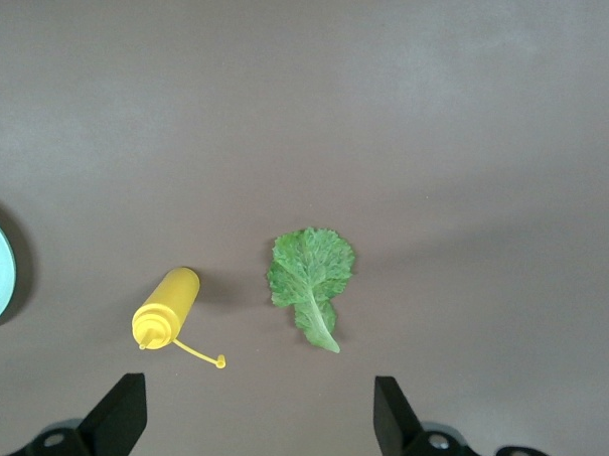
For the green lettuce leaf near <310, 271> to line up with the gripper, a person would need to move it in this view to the left.
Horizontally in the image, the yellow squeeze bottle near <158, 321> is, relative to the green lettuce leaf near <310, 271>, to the left.
